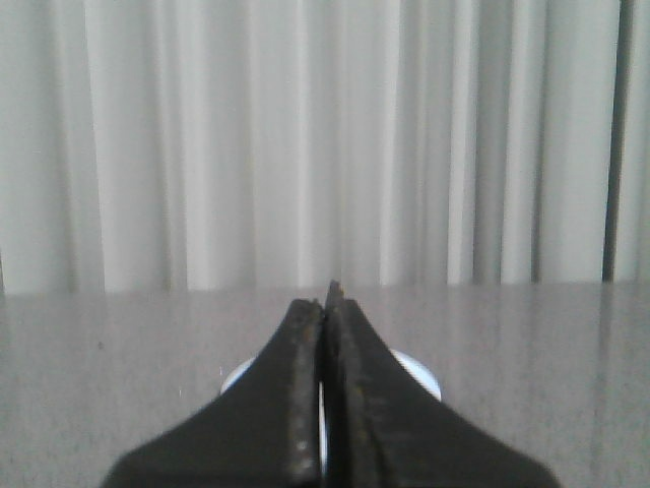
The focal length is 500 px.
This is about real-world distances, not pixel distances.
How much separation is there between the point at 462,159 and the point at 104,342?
0.546 meters

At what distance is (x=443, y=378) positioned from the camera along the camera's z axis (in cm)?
47.6

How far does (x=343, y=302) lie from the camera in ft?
0.387

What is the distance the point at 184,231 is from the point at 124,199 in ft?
0.329

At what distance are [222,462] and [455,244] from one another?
2.438ft

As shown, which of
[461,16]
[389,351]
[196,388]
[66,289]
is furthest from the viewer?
[66,289]

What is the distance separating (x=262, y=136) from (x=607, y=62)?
52.2 cm

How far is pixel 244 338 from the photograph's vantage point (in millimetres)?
587

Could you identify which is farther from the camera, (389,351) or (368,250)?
(368,250)

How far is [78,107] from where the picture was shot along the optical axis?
0.752 m

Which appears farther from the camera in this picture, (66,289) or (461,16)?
(66,289)

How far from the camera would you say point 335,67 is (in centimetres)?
75.3

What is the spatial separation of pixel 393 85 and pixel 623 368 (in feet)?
1.529

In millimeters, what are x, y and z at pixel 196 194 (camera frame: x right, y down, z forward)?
(-196, -41, 757)

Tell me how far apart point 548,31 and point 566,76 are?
7.2 cm

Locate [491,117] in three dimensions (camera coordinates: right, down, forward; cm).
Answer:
(25.0, -15.7, 75.7)

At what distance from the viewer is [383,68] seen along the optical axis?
746 millimetres

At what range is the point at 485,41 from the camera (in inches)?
29.43

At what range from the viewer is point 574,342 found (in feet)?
1.813

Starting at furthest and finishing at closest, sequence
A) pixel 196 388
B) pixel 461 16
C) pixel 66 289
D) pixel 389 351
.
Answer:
pixel 66 289, pixel 461 16, pixel 196 388, pixel 389 351

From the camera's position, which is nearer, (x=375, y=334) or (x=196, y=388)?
(x=375, y=334)

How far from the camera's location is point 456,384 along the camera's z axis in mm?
464

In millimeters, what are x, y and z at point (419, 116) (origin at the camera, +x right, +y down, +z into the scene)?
(144, -160, 761)
